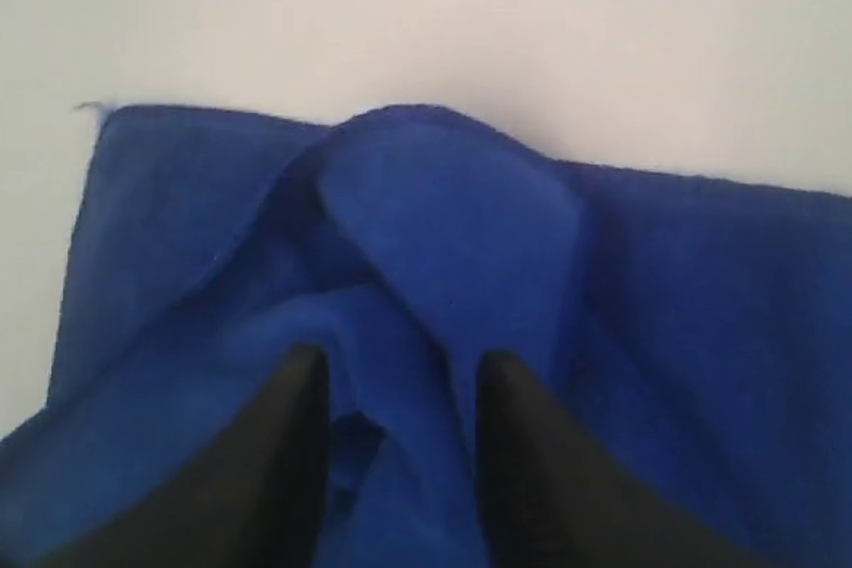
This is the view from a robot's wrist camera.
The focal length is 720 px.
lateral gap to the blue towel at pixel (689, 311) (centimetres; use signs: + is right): +7.5
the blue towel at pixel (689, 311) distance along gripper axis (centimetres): 6.3
